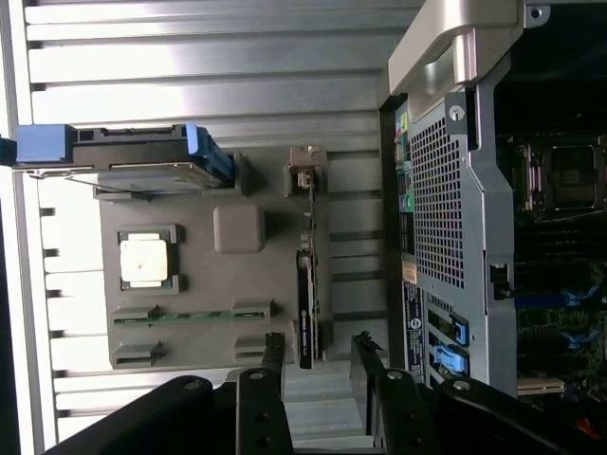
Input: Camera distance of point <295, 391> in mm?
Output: 369 mm
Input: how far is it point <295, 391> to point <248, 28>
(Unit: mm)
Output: 359 mm
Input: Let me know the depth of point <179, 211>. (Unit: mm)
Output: 356 mm
